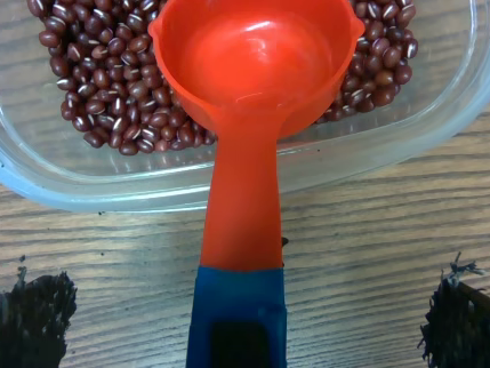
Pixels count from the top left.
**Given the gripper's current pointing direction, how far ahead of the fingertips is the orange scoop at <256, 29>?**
Roughly 67 mm ahead of the tips.

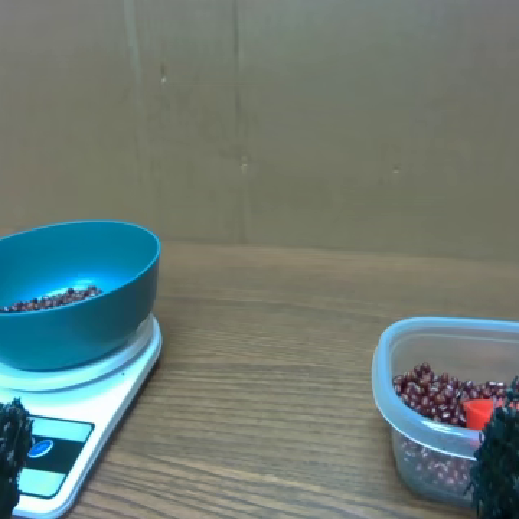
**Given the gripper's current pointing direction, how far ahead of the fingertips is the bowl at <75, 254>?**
Roughly 338 mm ahead of the tips.

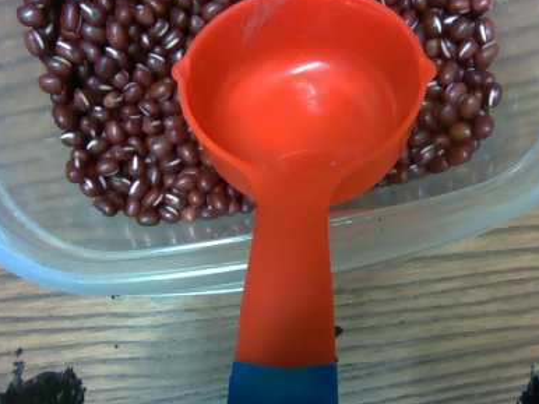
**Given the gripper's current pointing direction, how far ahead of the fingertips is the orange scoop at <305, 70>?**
Roughly 68 mm ahead of the tips.

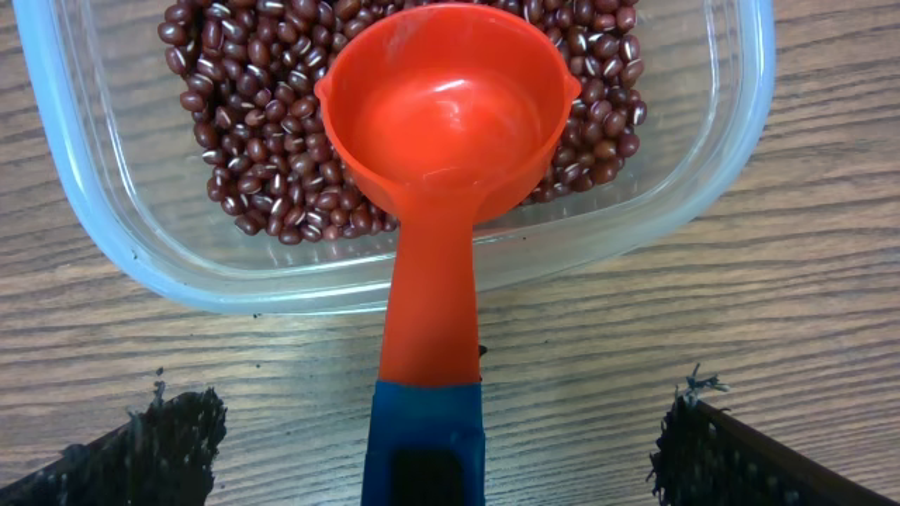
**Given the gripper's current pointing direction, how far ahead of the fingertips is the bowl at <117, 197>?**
Roughly 24 mm ahead of the tips.

